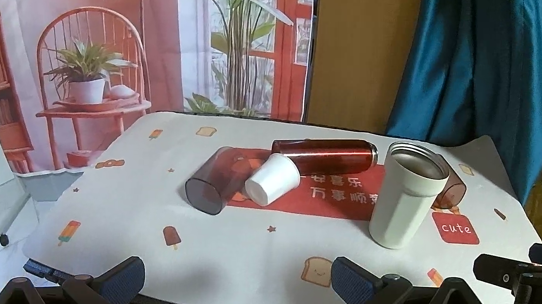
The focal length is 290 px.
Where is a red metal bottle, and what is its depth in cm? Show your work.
Position in the image: (314, 156)
Opposite edges: (324, 139), (325, 174)
Span in the image = √((325 − 324)² + (174 − 139)²) = 35 px
Actual span ≈ 6.4 cm
Distance = focal length × actual span / span in the image = 290 × 6.4 / 35 = 53.0 cm
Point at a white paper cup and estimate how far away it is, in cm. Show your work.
Position in the image: (277, 175)
Opposite edges: (253, 201), (293, 161)
Span in the image = √((293 − 253)² + (201 − 161)²) = 57 px
Actual span ≈ 8.6 cm
Distance = focal length × actual span / span in the image = 290 × 8.6 / 57 = 43.8 cm
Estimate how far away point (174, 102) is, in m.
0.893
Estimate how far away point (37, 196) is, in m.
1.107
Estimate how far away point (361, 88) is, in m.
0.708
